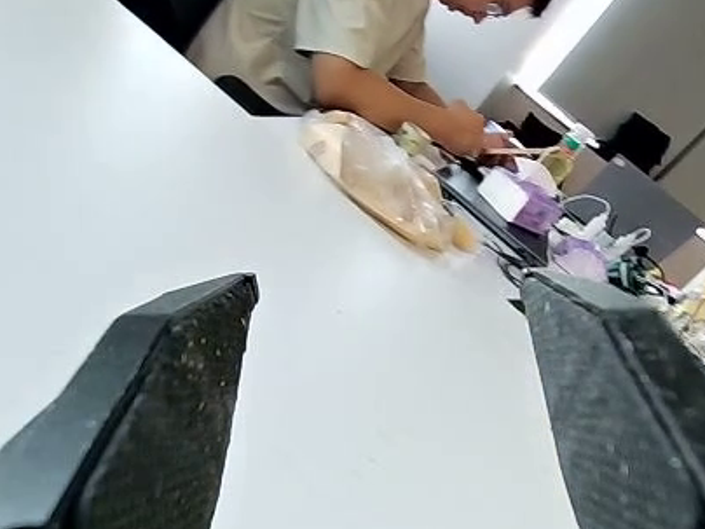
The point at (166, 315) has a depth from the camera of 7.5 cm.
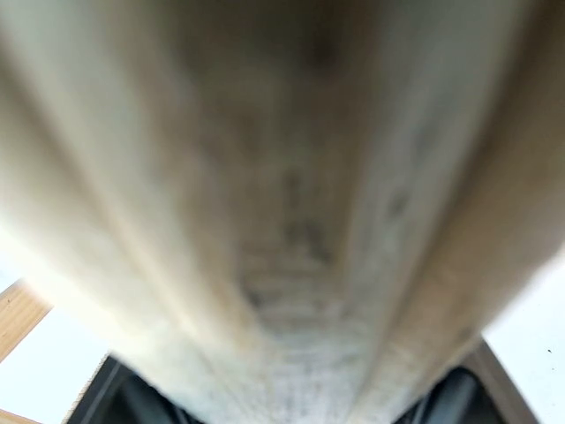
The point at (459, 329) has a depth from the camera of 5.0 cm.
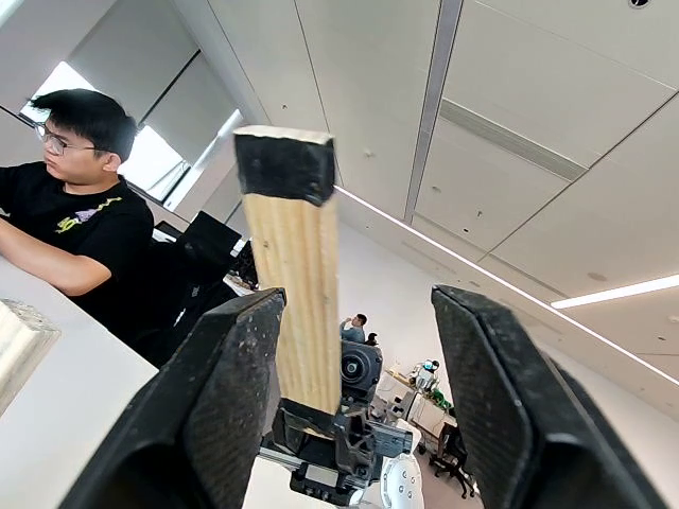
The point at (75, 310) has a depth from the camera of 76.4 cm.
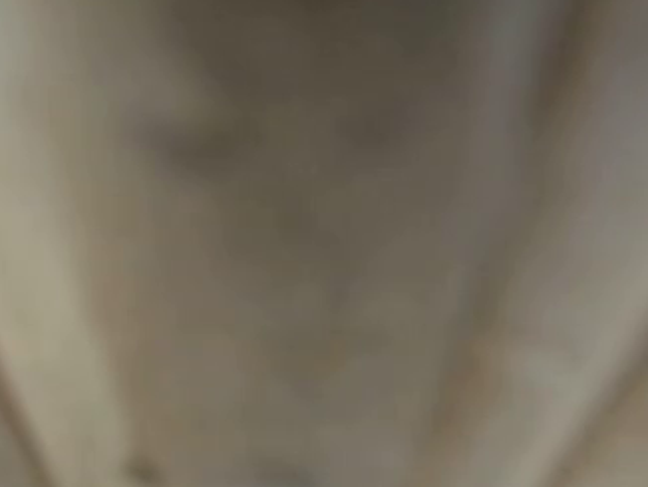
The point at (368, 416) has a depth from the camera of 4.6 cm.
